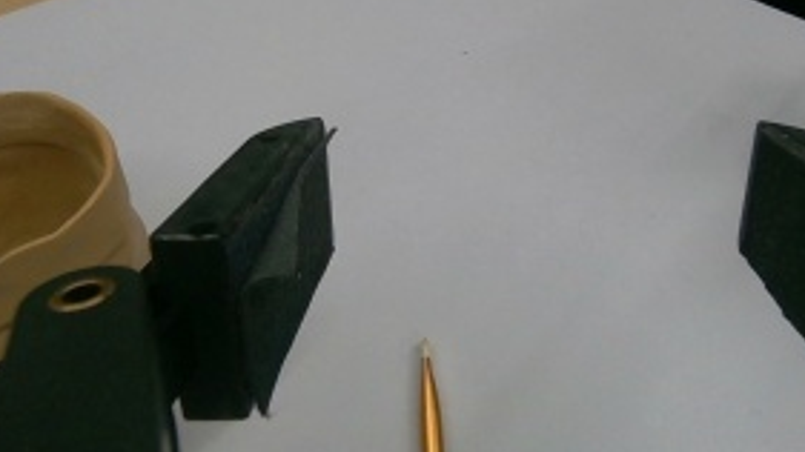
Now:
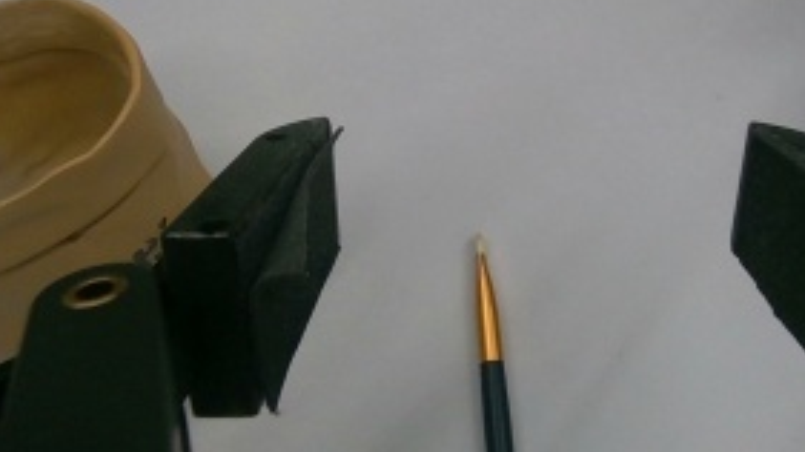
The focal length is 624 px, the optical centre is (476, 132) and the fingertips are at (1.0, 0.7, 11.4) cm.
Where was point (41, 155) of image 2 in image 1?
out of view
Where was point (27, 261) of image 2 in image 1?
out of view
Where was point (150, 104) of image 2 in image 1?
[117, 195]
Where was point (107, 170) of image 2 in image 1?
[66, 253]
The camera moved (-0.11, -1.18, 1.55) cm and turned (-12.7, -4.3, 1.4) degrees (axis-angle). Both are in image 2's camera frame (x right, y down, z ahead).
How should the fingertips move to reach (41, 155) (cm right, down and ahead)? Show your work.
In image 1: out of view, so can't triangulate
Estimated depth ≈ 20.3 cm
Right of the camera ≈ -14.3 cm
Down from the camera ≈ 0.8 cm
Offset = (right, down, depth) − fingertips = (-14.3, 0.8, 20.3) − (1.0, 0.7, 11.4) = (-15.3, 0.1, 8.9) cm
Between the fingers? no
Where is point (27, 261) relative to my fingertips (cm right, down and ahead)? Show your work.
In image 1: out of view, so can't triangulate
Estimated depth ≈ 14.5 cm
Right of the camera ≈ -10.6 cm
Down from the camera ≈ 3.0 cm
Offset = (right, down, depth) − fingertips = (-10.6, 3.0, 14.5) − (1.0, 0.7, 11.4) = (-11.6, 2.3, 3.1) cm
Between the fingers? no
